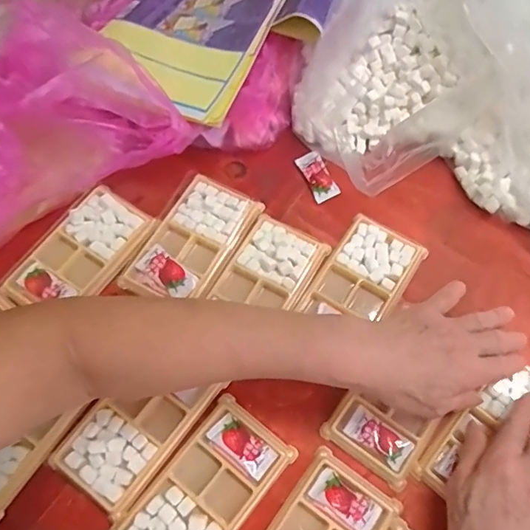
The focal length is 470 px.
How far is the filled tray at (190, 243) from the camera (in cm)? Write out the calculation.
Endpoints: (225, 186), (142, 295)
Physical size ≈ 13.4 cm
Size in the image = √((225 - 142)² + (295 - 186)²) = 137 px
Distance = focal length × physical size / size in the image = 470 × 13.4 / 137 = 46.0 cm
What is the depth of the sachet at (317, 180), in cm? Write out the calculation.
Endpoints: (305, 153), (330, 199)
Physical size ≈ 5.4 cm
Size in the image = √((330 - 305)² + (199 - 153)²) = 52 px
Distance = focal length × physical size / size in the image = 470 × 5.4 / 52 = 48.8 cm
